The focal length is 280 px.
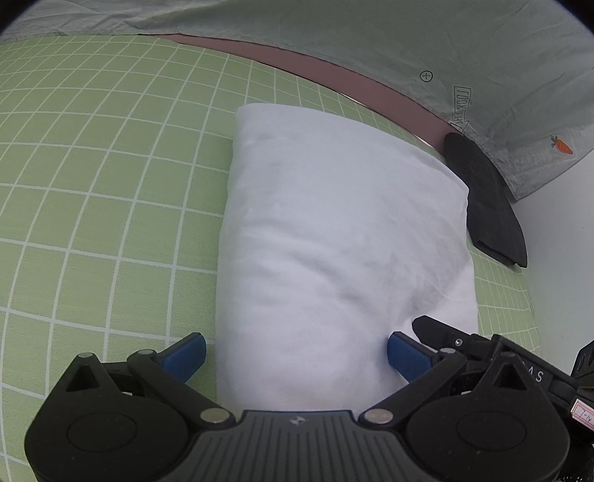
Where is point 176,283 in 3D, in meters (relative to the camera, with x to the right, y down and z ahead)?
(-0.075, 0.010, 0.158)

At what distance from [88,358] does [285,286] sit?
0.097 m

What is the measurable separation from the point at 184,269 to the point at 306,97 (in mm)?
323

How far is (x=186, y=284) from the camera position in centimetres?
16.0

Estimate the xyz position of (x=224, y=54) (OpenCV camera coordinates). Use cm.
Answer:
(-11.3, -32.8, 31.6)

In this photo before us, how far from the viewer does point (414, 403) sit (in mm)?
62

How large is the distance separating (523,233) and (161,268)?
79.4cm

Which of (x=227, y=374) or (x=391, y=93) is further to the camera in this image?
(x=391, y=93)

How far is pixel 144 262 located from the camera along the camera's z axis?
0.152 metres

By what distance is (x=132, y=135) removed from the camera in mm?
184

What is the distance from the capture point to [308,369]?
12.2 centimetres

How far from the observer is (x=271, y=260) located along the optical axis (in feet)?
0.457

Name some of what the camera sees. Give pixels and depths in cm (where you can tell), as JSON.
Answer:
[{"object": "white cloth", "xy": [334, 237]}, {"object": "green mat", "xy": [93, 185], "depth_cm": 15.2}]

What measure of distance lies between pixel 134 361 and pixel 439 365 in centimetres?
10.5

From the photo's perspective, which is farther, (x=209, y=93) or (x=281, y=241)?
(x=209, y=93)

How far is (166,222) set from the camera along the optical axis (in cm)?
17.0

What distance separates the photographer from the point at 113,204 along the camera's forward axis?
0.509 feet

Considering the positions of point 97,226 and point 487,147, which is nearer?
point 97,226
